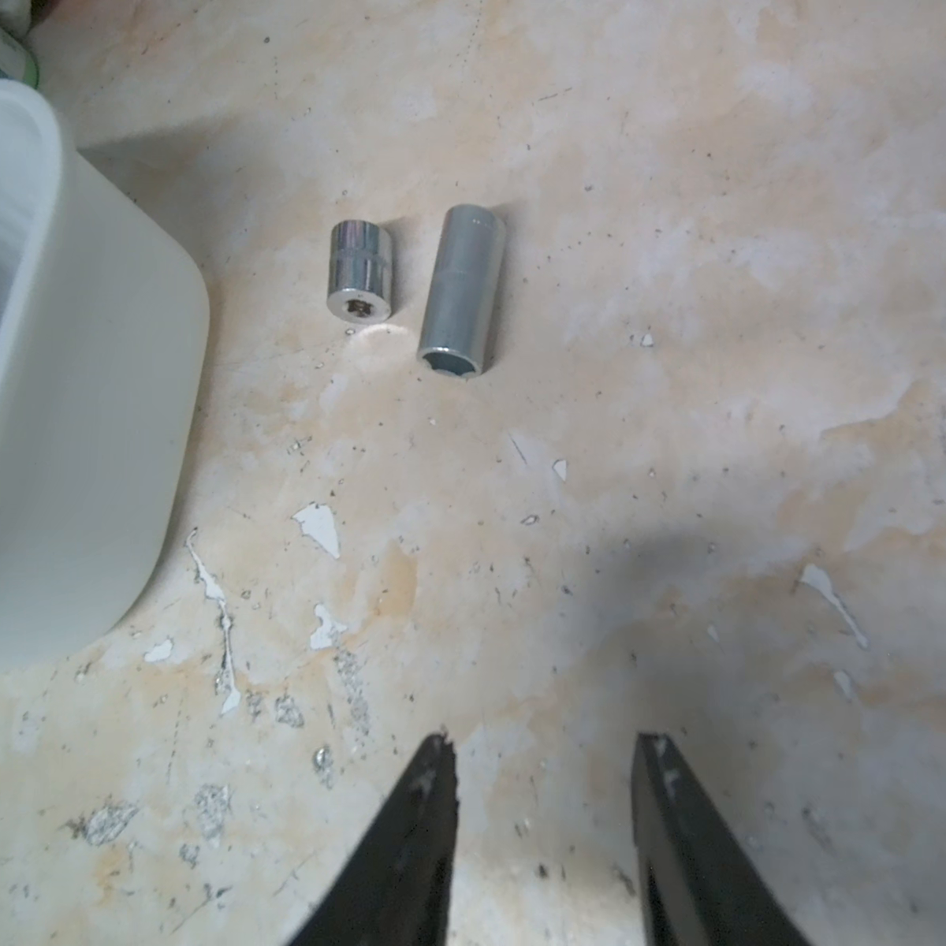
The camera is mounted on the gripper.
What is the depth value of the longer plain socket at <471, 247>? Answer: approx. 15.7cm
What is the depth value of the short socket at <360, 273>? Answer: approx. 16.6cm
How wide must the gripper open to fit around the short socket at <360, 273>? Answer: approx. 1.9cm
